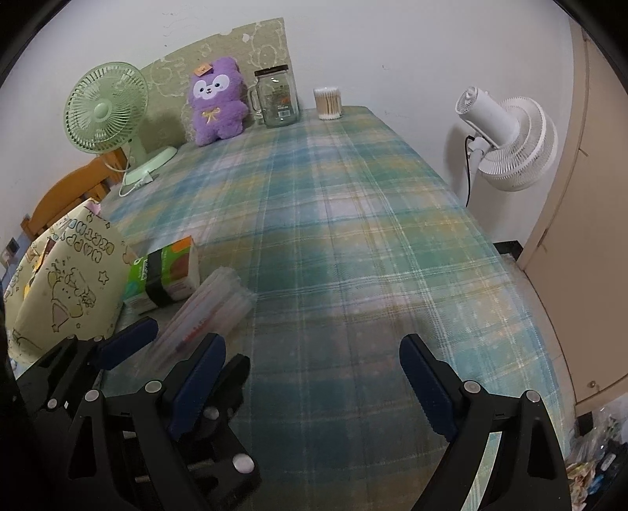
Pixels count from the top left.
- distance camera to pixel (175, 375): 3.1 inches
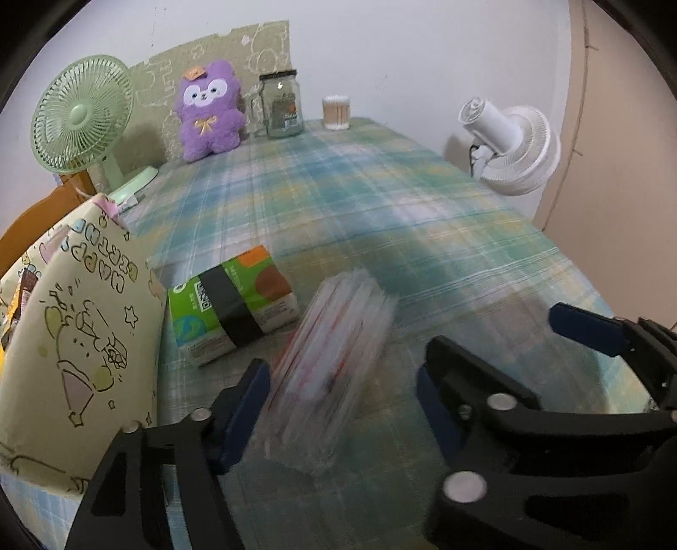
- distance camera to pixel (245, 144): 17.2 inches
